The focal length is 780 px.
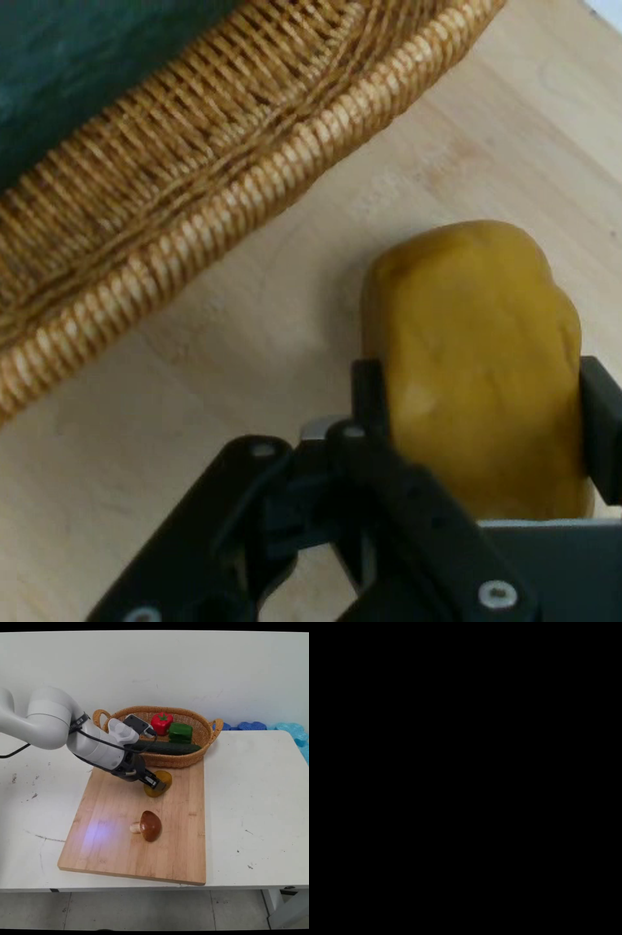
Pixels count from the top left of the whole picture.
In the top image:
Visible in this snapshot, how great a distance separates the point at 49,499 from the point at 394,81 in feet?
0.48

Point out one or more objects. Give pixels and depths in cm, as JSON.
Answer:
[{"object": "potato", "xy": [478, 350], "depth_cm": 17.6}]

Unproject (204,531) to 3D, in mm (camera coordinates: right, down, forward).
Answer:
(-16, 33, 118)

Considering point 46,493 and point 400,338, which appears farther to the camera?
point 46,493

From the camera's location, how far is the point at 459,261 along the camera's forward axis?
0.618 ft

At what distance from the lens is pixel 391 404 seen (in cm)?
17.2

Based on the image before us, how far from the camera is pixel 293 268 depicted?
24.4cm

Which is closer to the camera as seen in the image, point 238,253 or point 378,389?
point 378,389

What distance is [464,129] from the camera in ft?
0.85

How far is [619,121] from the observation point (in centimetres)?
26.2

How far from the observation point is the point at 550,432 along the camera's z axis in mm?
169

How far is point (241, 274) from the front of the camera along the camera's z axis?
242 millimetres

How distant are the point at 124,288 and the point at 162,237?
0.01 m

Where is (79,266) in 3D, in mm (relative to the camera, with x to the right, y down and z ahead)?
(-66, -13, 230)

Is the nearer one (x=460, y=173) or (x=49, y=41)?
(x=49, y=41)

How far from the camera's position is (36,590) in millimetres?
216

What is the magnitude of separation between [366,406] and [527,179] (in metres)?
0.12

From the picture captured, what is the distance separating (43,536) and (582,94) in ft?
0.72
